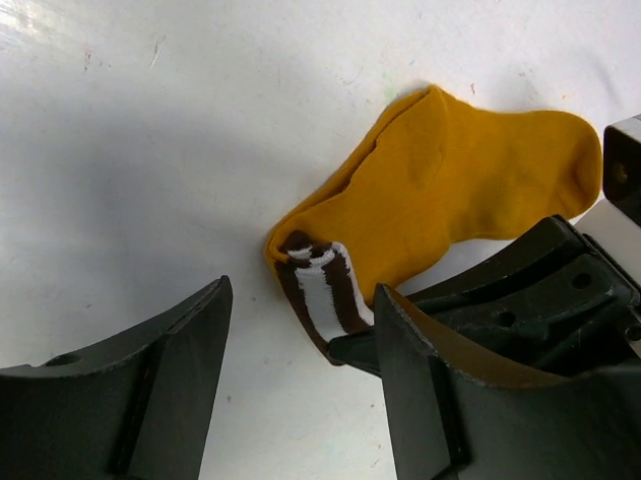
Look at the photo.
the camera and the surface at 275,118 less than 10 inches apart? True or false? True.
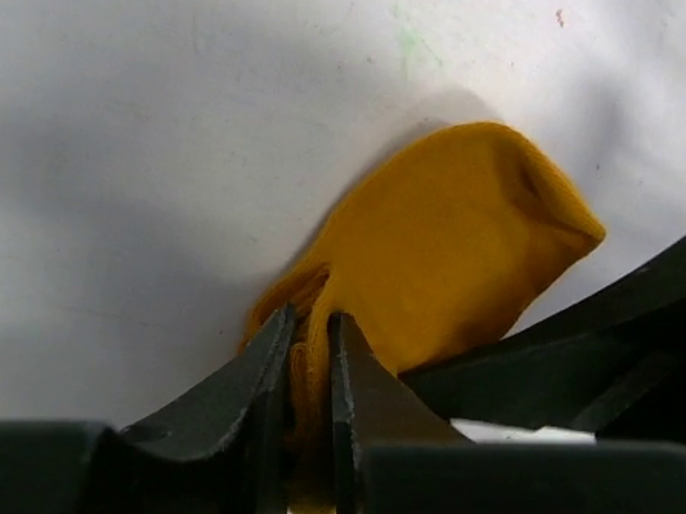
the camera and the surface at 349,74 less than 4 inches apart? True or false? False.
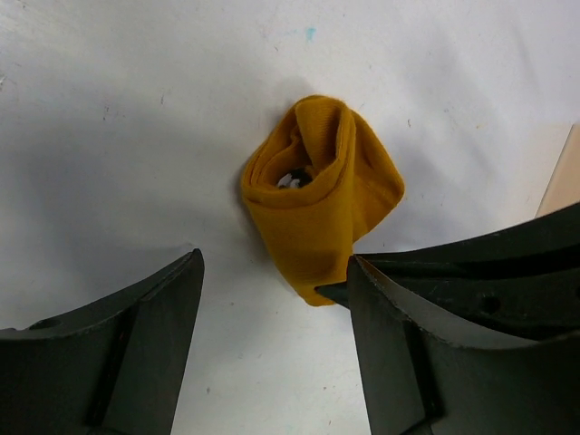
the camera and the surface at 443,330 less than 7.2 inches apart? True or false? True.
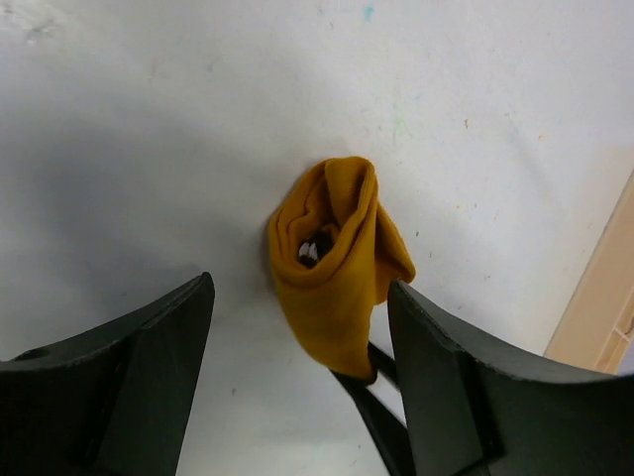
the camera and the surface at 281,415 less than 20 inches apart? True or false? True.
